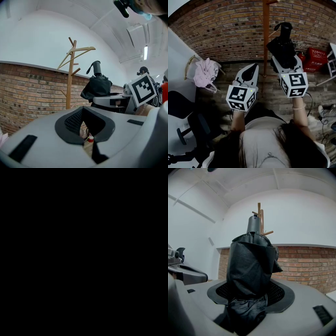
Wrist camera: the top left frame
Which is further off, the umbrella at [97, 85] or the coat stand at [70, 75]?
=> the coat stand
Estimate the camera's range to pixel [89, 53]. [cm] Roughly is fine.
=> 91 centimetres
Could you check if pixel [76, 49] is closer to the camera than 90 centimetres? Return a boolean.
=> true
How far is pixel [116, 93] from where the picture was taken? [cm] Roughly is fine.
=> 17 centimetres
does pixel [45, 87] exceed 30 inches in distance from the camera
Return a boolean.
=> false
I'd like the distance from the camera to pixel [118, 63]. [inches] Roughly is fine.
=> 84 inches
